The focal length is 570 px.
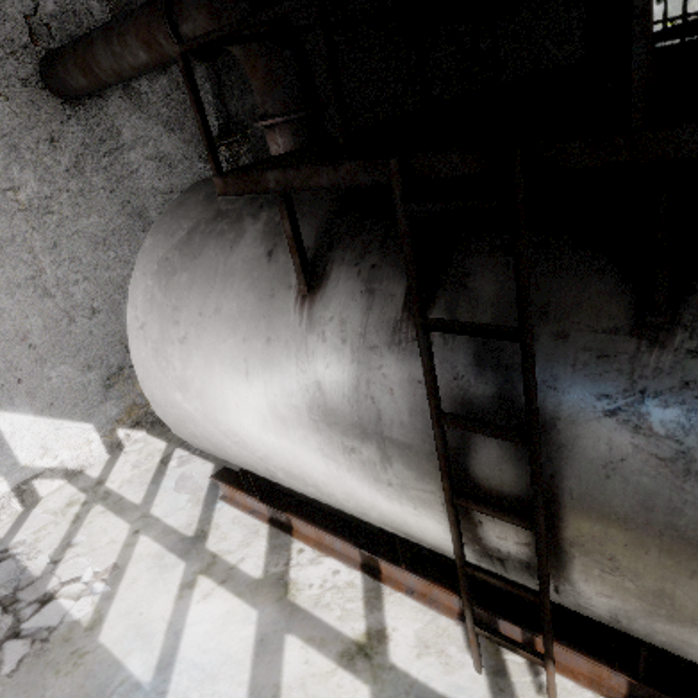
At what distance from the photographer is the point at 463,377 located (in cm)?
338

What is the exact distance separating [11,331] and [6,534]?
9.08 feet

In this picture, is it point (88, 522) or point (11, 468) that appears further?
point (11, 468)

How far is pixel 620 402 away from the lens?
2.78 metres

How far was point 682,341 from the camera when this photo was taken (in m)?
2.63

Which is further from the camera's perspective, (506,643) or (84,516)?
(84,516)

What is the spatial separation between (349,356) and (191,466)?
200 inches

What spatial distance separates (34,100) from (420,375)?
7.07 metres

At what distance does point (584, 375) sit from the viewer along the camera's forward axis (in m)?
2.90

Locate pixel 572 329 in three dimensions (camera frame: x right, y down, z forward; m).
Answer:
(1.16, -0.09, 2.98)

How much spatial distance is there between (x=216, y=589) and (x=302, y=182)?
4510mm

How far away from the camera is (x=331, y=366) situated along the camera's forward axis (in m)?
4.11

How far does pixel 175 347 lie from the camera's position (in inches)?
218

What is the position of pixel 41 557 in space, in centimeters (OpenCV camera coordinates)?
(-385, 264, 704)

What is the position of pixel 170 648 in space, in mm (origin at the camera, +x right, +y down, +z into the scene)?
(-1722, 2908, 5323)

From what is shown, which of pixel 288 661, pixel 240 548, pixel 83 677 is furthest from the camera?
pixel 240 548

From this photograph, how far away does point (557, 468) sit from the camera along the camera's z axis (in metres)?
3.03

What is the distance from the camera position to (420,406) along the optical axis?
11.8 ft

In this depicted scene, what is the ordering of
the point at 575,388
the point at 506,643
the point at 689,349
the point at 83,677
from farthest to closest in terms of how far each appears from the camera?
the point at 83,677, the point at 506,643, the point at 575,388, the point at 689,349

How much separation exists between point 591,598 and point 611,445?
118cm

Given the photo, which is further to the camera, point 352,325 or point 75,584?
point 75,584

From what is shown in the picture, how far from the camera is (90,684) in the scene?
16.9 ft

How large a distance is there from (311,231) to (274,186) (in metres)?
1.12
